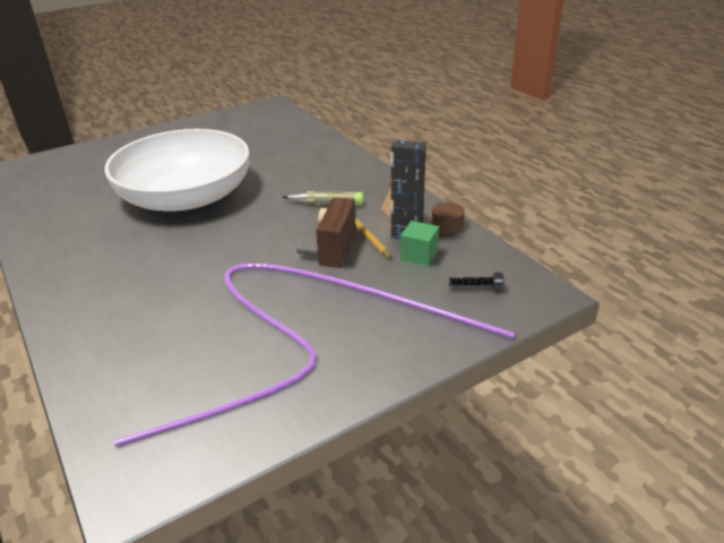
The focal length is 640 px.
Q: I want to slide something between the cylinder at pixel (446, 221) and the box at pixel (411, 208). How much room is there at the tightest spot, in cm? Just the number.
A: 1.6
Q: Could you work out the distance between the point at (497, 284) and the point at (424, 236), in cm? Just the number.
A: 9.4
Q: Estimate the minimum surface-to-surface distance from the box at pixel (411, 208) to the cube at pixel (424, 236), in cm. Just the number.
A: 1.0
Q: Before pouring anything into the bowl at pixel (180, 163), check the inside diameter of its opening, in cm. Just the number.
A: 17.2
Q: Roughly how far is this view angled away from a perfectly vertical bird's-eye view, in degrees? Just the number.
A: 54
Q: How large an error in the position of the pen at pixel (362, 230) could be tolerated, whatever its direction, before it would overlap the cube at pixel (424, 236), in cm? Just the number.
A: 0.9
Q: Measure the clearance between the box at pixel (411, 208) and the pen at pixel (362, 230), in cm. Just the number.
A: 1.9
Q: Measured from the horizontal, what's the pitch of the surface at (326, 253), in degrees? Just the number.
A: 90
